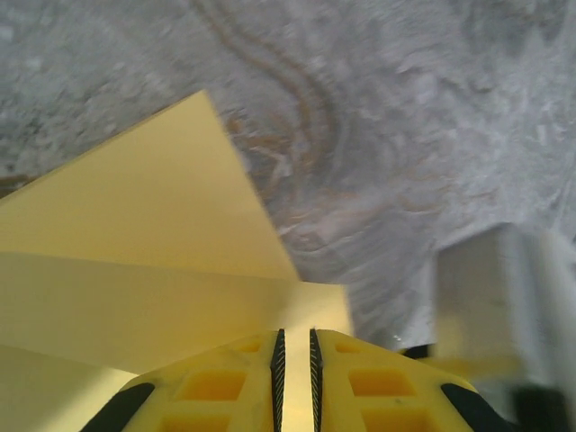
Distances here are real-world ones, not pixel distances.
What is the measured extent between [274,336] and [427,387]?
0.036m

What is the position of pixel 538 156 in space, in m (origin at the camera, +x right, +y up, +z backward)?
(0.243, 0.060, -0.344)

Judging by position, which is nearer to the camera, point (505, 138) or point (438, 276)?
point (438, 276)

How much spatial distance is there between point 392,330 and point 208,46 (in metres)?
0.162

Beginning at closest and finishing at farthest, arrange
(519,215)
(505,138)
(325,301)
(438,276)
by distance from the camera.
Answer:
1. (438,276)
2. (325,301)
3. (505,138)
4. (519,215)

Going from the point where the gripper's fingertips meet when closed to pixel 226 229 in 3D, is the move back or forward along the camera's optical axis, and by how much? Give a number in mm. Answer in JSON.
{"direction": "forward", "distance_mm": 19}

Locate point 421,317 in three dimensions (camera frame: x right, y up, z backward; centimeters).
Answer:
(7.8, -6.0, -21.1)

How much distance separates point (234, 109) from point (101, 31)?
4.0 centimetres

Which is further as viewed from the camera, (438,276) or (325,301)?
(325,301)

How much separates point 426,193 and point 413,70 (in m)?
0.066

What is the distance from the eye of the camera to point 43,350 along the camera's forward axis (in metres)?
0.082

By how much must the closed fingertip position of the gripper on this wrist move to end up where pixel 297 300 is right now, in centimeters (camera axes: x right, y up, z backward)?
(0.1, 0.3, -4.3)

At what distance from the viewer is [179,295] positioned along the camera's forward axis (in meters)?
0.103

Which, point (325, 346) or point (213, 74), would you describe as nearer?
point (325, 346)

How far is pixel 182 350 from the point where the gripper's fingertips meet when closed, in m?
0.037

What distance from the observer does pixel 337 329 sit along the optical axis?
15.7 centimetres

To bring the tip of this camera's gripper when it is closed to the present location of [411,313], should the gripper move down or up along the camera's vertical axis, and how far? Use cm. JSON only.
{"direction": "down", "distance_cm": 2.1}

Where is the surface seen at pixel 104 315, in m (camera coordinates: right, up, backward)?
(-0.048, -0.025, -0.090)

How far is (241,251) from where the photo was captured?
116 mm

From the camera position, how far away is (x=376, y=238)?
0.558 ft

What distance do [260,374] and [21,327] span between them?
0.185ft

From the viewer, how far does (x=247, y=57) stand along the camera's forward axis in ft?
0.365

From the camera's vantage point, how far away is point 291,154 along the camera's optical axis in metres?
0.128

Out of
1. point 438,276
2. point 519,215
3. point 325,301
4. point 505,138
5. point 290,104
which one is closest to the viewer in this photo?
point 438,276

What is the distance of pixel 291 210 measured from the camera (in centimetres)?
13.1

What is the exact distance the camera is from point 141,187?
0.302ft

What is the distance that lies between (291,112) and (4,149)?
8.3cm
